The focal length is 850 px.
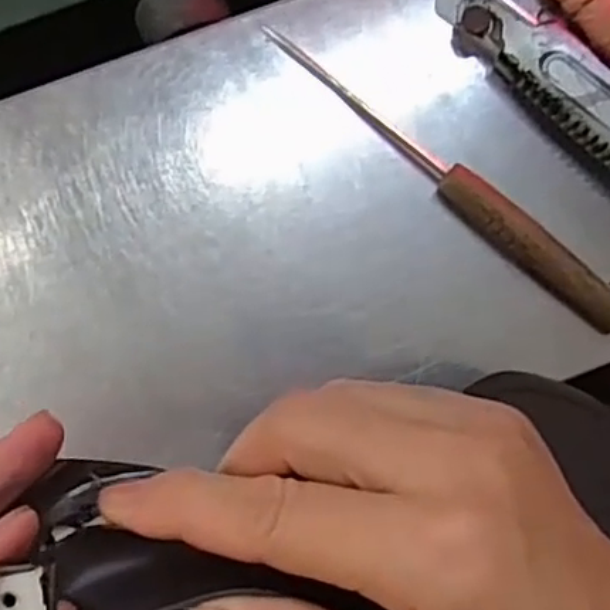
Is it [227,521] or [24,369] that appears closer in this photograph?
[227,521]

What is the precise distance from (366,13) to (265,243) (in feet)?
0.36

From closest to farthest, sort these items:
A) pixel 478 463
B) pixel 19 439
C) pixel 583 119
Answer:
pixel 478 463 < pixel 19 439 < pixel 583 119

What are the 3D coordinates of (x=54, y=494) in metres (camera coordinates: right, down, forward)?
(-0.067, 0.051, 0.230)

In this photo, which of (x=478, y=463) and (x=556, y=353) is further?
(x=556, y=353)

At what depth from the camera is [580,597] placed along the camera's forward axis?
0.20 metres

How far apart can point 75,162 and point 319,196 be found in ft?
0.34

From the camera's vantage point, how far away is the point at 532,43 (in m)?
0.35

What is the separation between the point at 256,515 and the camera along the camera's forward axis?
195mm

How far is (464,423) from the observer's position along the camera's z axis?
0.21 m

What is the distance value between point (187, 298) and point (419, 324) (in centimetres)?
9.8

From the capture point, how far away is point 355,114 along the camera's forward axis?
36.5cm

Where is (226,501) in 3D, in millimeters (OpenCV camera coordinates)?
(-19, 46, 201)

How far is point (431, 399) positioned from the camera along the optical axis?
0.21 m

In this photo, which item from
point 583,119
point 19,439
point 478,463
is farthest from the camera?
point 583,119

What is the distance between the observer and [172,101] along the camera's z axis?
1.185 feet

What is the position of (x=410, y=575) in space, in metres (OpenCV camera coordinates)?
(0.023, 0.058, 0.181)

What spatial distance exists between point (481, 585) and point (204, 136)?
0.24m

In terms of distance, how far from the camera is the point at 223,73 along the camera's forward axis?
0.36m

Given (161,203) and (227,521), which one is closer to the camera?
(227,521)

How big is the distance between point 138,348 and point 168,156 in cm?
8.1

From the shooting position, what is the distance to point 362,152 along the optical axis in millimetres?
363
